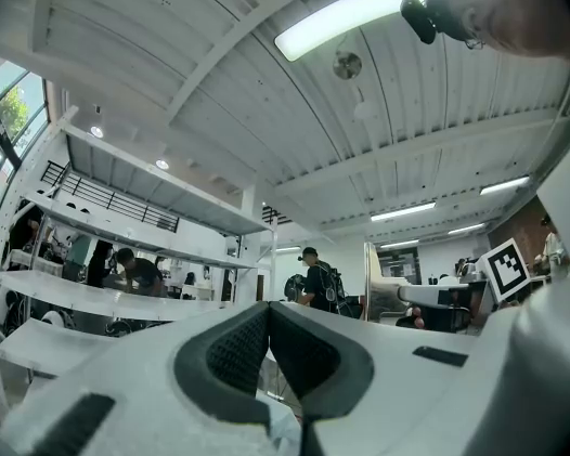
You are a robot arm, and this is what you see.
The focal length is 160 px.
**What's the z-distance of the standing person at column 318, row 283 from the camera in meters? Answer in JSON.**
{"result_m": 1.9}

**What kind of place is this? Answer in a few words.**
An indoor workspace with shelves

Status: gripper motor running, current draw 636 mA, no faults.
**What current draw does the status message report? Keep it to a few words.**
636 mA

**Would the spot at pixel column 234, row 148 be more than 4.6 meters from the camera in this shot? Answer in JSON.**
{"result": false}

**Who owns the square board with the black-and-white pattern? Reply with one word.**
Unknown

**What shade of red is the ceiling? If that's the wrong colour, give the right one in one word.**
White

